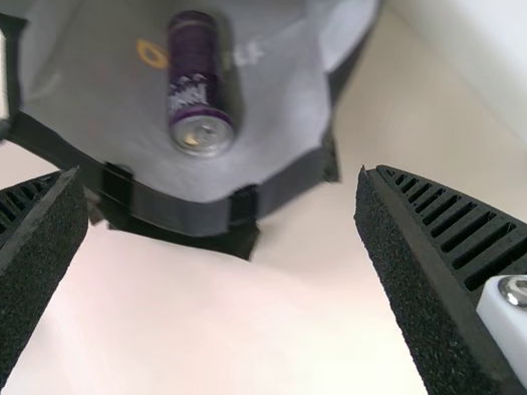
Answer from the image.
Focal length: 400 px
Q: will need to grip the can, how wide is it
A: approximately 4.7 cm
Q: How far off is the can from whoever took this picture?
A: approximately 34.0 cm
